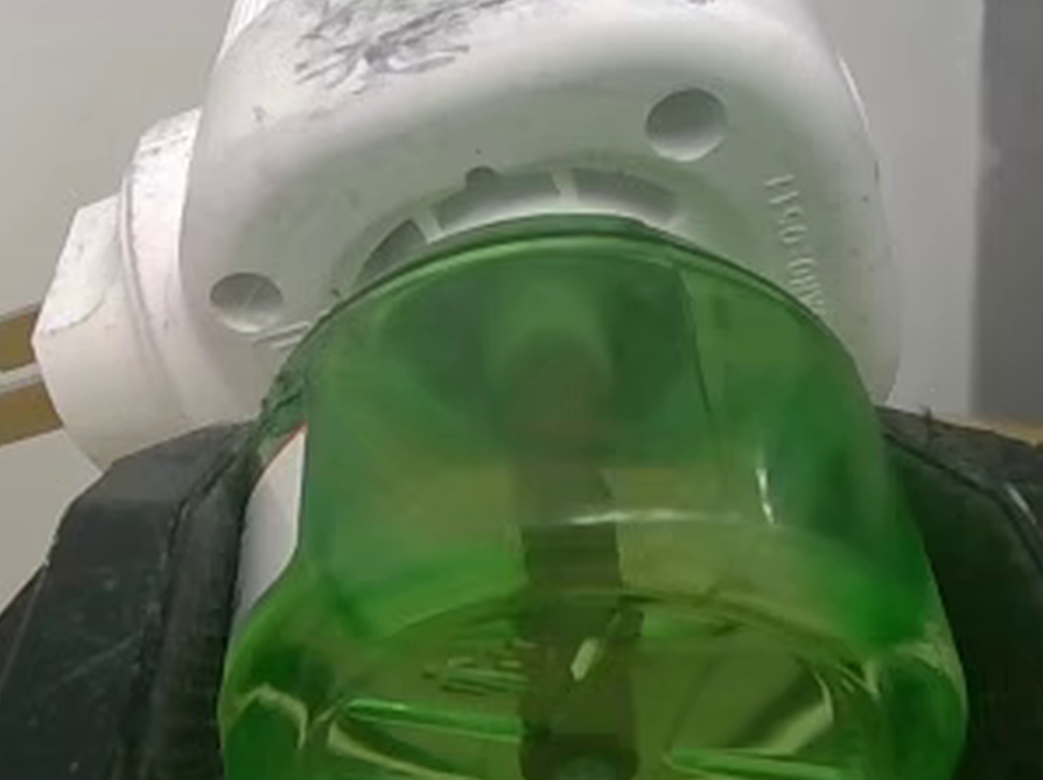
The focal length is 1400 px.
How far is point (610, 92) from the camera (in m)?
0.087
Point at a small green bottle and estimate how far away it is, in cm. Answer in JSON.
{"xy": [593, 673], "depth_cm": 7.1}
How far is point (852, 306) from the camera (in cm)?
9.9
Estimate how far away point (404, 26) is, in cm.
9.1
